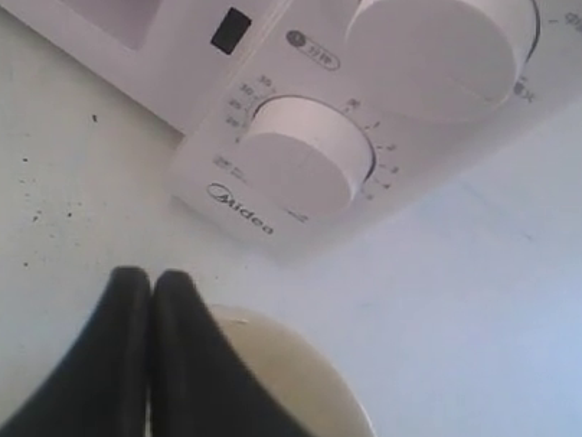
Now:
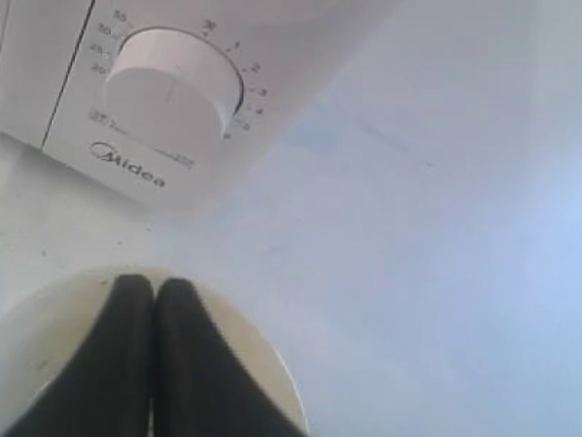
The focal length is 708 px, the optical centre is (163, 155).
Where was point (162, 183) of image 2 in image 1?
[270, 231]
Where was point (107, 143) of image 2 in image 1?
[224, 186]
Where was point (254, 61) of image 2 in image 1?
[391, 141]
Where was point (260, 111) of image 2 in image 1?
[387, 186]
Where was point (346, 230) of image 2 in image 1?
[440, 295]
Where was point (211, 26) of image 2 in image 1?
[354, 104]
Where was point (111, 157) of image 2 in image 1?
[225, 199]
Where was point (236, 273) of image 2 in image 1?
[327, 323]
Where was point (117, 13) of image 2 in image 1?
[263, 78]
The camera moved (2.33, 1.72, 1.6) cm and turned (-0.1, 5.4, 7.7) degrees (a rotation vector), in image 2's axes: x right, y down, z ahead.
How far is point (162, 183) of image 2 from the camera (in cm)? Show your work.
Match in image 1: (270, 231)
Lens distortion: small
Corrected for the turn = (270, 231) rotated by (0.1, -5.4, -7.7) degrees = (212, 219)
Shift in x = 212 − 162 = 50 px
Pixels from centre = 212 − 163 = 49 px
Depth = (focal length × move right − pixels from centre × move ahead) / shift = (708 × 2.33 − 49 × 1.6) / 50 = (1649.64 − 78.4) / 50 = 1571.24 / 50 = 31.4 cm
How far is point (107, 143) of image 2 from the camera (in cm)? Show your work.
Match in image 1: (224, 186)
Lens distortion: small
Corrected for the turn = (224, 186) rotated by (0.1, -5.4, -7.7) degrees = (161, 181)
Shift in x = 161 − 107 = 54 px
Pixels from centre = 161 − 163 = -2 px
Depth = (focal length × move right − pixels from centre × move ahead) / shift = (708 × 2.33 − (-2) × 1.6) / 54 = (1649.64 − (-3.2)) / 54 = 1652.84 / 54 = 30.6 cm
